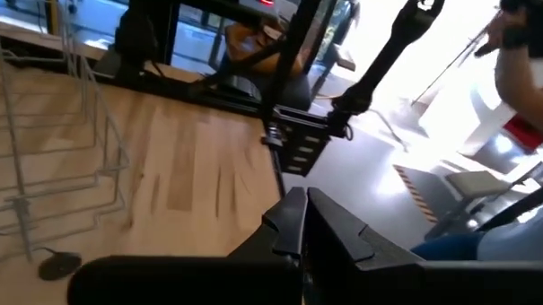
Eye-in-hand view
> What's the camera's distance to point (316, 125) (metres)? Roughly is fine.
0.89 metres
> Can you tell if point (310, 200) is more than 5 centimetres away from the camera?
Yes
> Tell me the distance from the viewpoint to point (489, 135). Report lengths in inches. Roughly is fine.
104 inches
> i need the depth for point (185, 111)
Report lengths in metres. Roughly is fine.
0.74 metres
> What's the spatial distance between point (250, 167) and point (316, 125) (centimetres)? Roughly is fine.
31 centimetres
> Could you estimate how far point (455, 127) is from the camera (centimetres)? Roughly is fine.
287 centimetres
